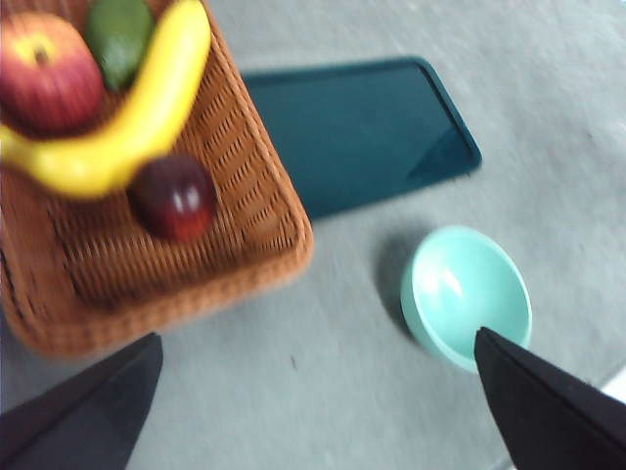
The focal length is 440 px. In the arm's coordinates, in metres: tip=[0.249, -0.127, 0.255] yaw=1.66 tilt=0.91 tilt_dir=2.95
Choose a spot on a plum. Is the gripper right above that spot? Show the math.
Plum: pixel (173, 198)
Going straight down, the gripper lands at: (216, 427)
Error right in the image ≈ -0.052 m
Error up in the image ≈ 0.133 m
Image right, in the arm's axes = (cos(yaw), sin(yaw)) = (cos(1.66), sin(1.66)) = (-0.089, 0.996)
Image up, in the arm's axes = (-sin(yaw), cos(yaw)) = (-0.996, -0.089)
Move = error right × image right + error up × image up = -0.052 × (-0.089, 0.996) + 0.133 × (-0.996, -0.089) = (-0.128, -0.064) m
Goal = tip + move = (0.249, -0.127) + (-0.128, -0.064) = (0.121, -0.191) m
Distance to move = √((-0.128)² + (-0.064)²) = 0.143 m
Lined up (within 0.02 m)? 0.143 ≥ 0.02, so no
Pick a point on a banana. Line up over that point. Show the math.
Banana: pixel (128, 108)
Going straight down, the gripper lands at: (216, 427)
Error right in the image ≈ -0.094 m
Error up in the image ≈ 0.212 m
Image right, in the arm's axes = (cos(yaw), sin(yaw)) = (cos(1.66), sin(1.66)) = (-0.089, 0.996)
Image up, in the arm's axes = (-sin(yaw), cos(yaw)) = (-0.996, -0.089)
Move = error right × image right + error up × image up = -0.094 × (-0.089, 0.996) + 0.212 × (-0.996, -0.089) = (-0.203, -0.112) m
Goal = tip + move = (0.249, -0.127) + (-0.203, -0.112) = (0.046, -0.239) m
Distance to move = √((-0.203)² + (-0.112)²) = 0.232 m
Lined up to begin with (within 0.02 m)? 0.232 ≥ 0.02, so no
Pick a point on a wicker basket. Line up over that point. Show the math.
Wicker basket: pixel (245, 210)
Going straight down, the gripper lands at: (216, 427)
Error right in the image ≈ 0.003 m
Error up in the image ≈ 0.162 m
Image right, in the arm's axes = (cos(yaw), sin(yaw)) = (cos(1.66), sin(1.66)) = (-0.089, 0.996)
Image up, in the arm's axes = (-sin(yaw), cos(yaw)) = (-0.996, -0.089)
Move = error right × image right + error up × image up = 0.003 × (-0.089, 0.996) + 0.162 × (-0.996, -0.089) = (-0.162, -0.011) m
Goal = tip + move = (0.249, -0.127) + (-0.162, -0.011) = (0.087, -0.138) m
Distance to move = √((-0.162)² + (-0.011)²) = 0.162 m
Lined up to begin with (within 0.02 m)? 0.162 ≥ 0.02, so no
